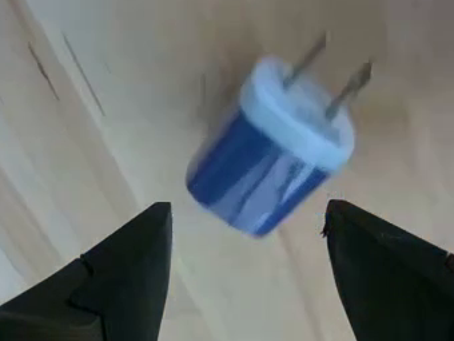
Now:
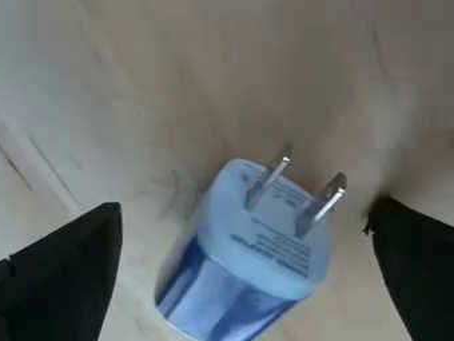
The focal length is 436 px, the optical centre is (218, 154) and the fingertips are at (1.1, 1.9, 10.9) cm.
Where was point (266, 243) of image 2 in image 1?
[303, 117]
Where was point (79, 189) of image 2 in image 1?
[103, 92]
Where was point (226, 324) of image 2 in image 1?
[256, 201]
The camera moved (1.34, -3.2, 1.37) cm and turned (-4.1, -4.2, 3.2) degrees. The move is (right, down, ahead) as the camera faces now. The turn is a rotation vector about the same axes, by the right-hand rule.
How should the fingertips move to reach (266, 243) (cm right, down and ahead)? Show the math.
In image 1: (303, 117)
Lens distortion: small
Without the rotation = (303, 117) rotated by (4.1, 4.2, -3.2) degrees = (335, 79)
Disparity in y = 79 - 243 = -164 px
Pixels from centre = 79 - 154 = -75 px
Depth = (focal length × move down - pixels from centre × move ahead) / disparity = (436 × (-3.2) - (-75) × 1.37) / (-164) = (-1395.2 - (-102.75)) / (-164) = -1292.45 / (-164) = 7.9 cm
Right of the camera = (x - centre x) × depth / focal length = (266 - 218) × 7.9 / 436 = 0.9 cm
Down from the camera = (y - centre y) × depth / focal length = (243 - 154) × 7.9 / 436 = 1.6 cm
From the fingertips = (right, down, depth) - fingertips = (0.9, 1.6, 7.9) - (1.1, 1.9, 10.9) = (-0.2, -0.3, -3.0) cm
Between the fingers? maybe
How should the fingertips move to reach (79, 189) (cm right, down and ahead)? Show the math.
In image 1: (103, 92)
Lens distortion: small
Without the rotation = (103, 92) rotated by (4.1, 4.2, -3.2) degrees = (131, 67)
Disparity in y = 67 - 189 = -122 px
Pixels from centre = 67 - 154 = -87 px
Depth = (focal length × move down - pixels from centre × move ahead) / disparity = (436 × (-3.2) - (-87) × 1.37) / (-122) = (-1395.2 - (-119.19)) / (-122) = -1276.01 / (-122) = 10.5 cm
Right of the camera = (x - centre x) × depth / focal length = (79 - 218) × 10.5 / 436 = -3.3 cm
Down from the camera = (y - centre y) × depth / focal length = (189 - 154) × 10.5 / 436 = 0.8 cm
From the fingertips = (right, down, depth) - fingertips = (-3.3, 0.8, 10.5) - (1.1, 1.9, 10.9) = (-4.4, -1.1, -0.4) cm
Between the fingers? maybe
